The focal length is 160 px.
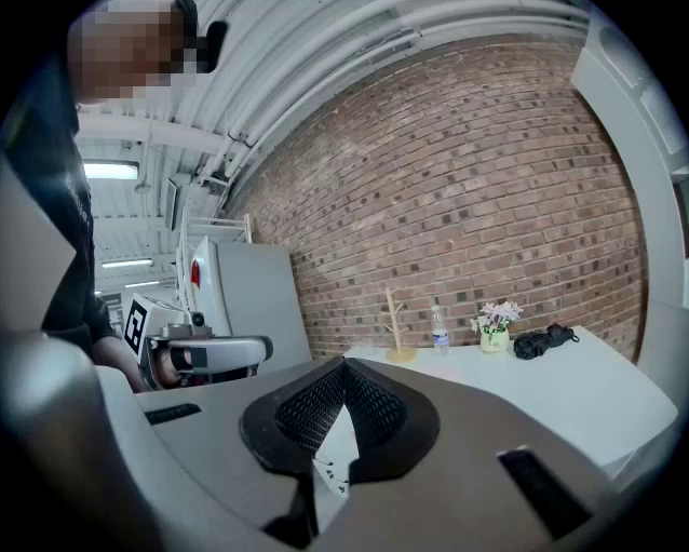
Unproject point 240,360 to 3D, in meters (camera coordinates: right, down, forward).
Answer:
(-0.099, 0.080, 0.128)

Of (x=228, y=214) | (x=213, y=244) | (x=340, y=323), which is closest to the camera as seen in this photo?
(x=213, y=244)

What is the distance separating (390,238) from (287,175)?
102.8 centimetres

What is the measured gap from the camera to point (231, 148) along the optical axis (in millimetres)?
1044

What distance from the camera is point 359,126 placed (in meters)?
0.81

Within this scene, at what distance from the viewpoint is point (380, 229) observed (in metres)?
0.82

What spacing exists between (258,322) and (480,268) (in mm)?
1140

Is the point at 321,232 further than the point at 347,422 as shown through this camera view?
Yes

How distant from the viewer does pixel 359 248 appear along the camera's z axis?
2.955 ft

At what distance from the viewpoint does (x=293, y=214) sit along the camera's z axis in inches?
46.30

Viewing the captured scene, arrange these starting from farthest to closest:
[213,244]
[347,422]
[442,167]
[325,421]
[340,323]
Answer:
[340,323] → [213,244] → [442,167] → [347,422] → [325,421]

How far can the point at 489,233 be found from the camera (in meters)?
0.55

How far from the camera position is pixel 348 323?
98.6 cm

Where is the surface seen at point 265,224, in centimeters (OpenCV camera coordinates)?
(-74.5, -48.8, 140.0)

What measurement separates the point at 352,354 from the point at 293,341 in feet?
1.32

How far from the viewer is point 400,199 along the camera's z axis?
750 millimetres

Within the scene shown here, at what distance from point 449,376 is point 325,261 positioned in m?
0.88

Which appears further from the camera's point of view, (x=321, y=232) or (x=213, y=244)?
(x=321, y=232)

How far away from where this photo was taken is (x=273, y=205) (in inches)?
51.45

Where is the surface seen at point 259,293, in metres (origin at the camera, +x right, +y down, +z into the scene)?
(-0.494, 0.101, 0.881)

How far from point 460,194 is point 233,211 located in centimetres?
238.5

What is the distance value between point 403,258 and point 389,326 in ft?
1.21

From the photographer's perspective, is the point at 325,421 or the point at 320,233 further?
the point at 320,233
